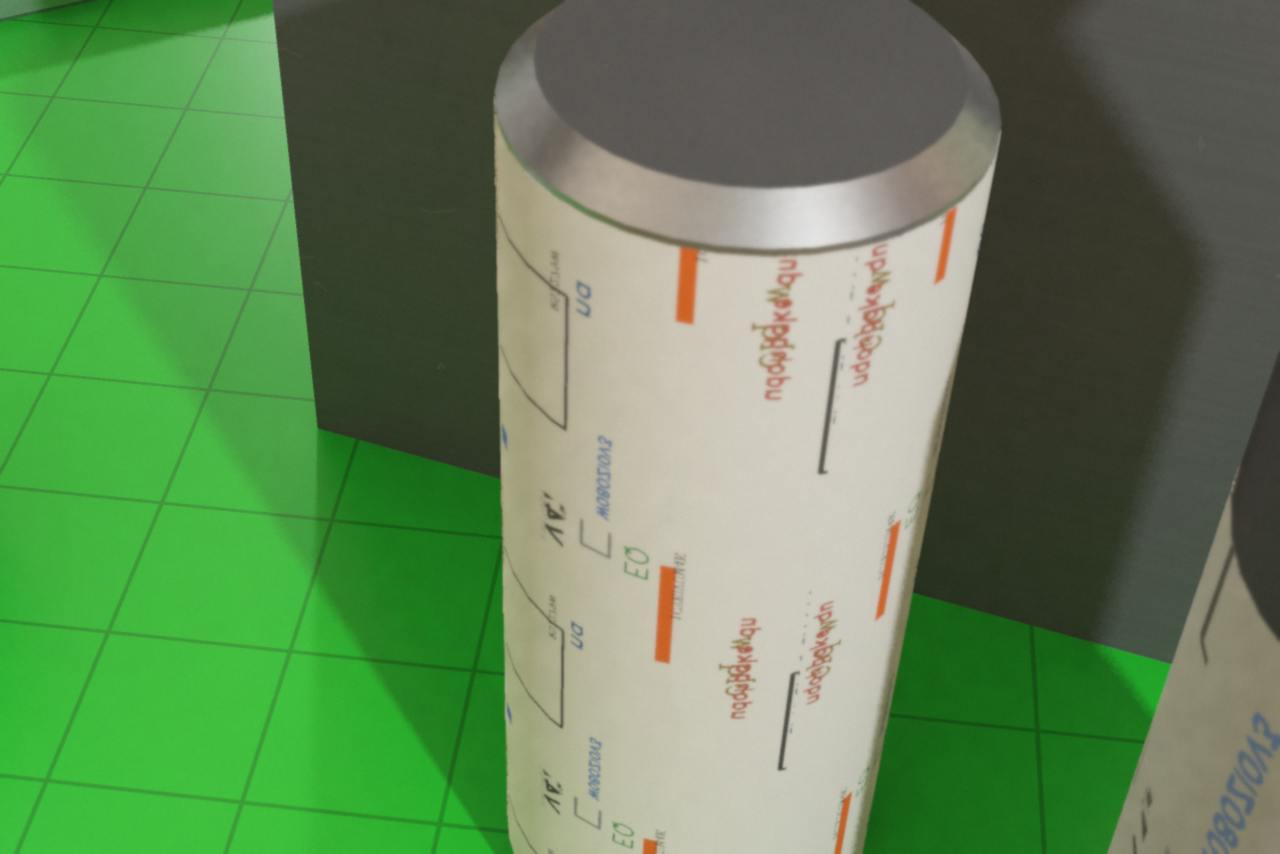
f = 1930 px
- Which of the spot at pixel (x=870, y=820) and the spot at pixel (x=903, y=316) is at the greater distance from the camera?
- the spot at pixel (x=870, y=820)
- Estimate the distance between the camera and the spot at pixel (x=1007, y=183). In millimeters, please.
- roughly 270 millimetres
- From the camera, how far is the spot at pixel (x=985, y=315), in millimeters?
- roughly 286 millimetres
